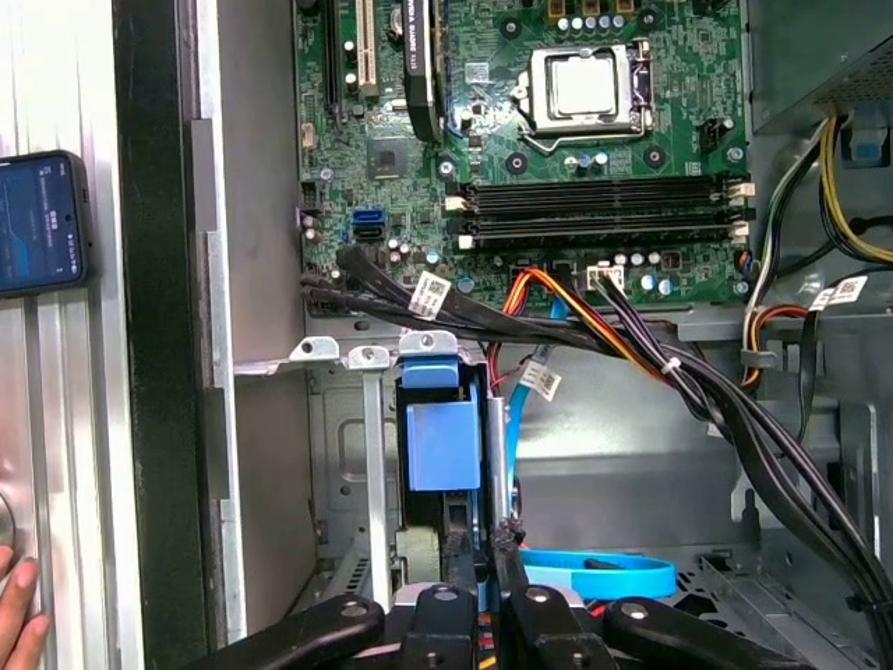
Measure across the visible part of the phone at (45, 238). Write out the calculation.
True size: about 8.0 cm
Edge pixels: (45, 151), (45, 291)
Apparent size = 291 - 151 = 140 px
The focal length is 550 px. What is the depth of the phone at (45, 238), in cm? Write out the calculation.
Depth = focal length * true size / apparent size = 550 * 8.0 / 140 = 31.4 cm
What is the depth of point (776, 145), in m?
0.31
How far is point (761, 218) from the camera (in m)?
0.30
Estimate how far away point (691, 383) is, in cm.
24.5
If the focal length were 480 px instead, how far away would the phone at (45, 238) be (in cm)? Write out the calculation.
Depth = focal length * true size / apparent size = 480 * 8.0 / 140 = 27.4 cm
